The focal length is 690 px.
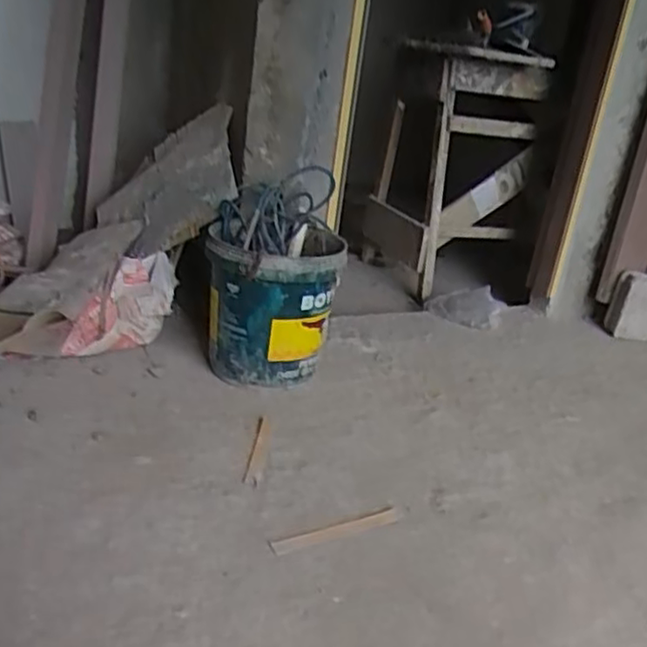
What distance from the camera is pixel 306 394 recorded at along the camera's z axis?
63.02 inches

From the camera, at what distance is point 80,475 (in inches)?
47.45

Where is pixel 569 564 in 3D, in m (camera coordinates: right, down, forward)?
(0.399, 0.392, 1.106)

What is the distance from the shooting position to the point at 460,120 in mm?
2528

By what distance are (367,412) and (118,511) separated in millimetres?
590

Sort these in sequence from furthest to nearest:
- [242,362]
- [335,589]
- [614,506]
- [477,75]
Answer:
[477,75] → [242,362] → [614,506] → [335,589]

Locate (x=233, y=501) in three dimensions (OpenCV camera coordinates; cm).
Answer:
(-15.5, 30.7, 119.3)

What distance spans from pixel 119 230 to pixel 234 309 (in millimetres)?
552

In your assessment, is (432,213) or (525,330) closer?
(525,330)

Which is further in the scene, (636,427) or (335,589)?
(636,427)

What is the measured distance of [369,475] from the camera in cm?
126.2

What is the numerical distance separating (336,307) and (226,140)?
2.543ft

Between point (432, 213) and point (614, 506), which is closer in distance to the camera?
point (614, 506)

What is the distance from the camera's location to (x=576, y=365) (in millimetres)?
1978

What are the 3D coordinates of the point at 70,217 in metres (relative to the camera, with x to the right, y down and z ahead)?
(-0.965, -0.404, 2.669)

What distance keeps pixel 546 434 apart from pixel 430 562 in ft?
2.086

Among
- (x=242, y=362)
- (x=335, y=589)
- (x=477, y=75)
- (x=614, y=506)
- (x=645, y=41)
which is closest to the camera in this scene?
(x=335, y=589)

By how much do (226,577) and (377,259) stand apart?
82.94 inches

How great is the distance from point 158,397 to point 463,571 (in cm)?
79.1

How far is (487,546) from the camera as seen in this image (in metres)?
1.104

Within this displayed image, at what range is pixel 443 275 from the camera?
2859mm

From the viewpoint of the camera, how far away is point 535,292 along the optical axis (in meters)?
2.506

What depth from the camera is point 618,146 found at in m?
2.341
